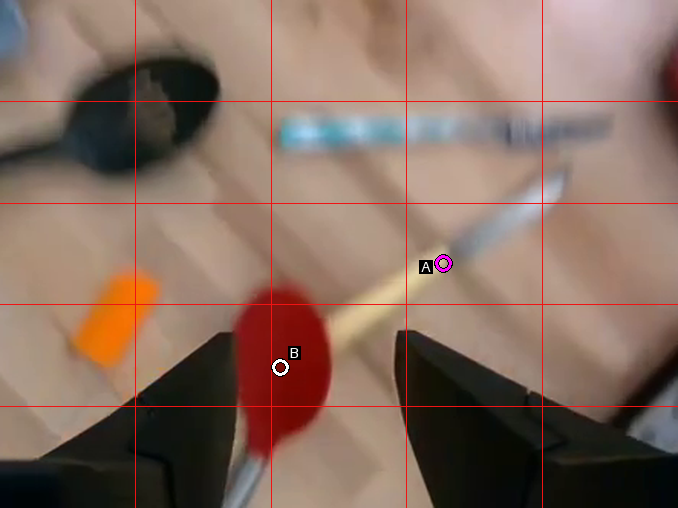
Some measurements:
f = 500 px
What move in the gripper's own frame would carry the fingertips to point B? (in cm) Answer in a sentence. Relative to the jaws and in their own frame, point B is 1.0cm to the left, 11.0cm down and 17.4cm forward.
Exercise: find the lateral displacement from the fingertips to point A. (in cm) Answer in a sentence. The side-to-side move that centers the gripper on point A is 9.5cm to the right.
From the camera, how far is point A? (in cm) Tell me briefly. The camera sees point A at a depth of 32.2cm.
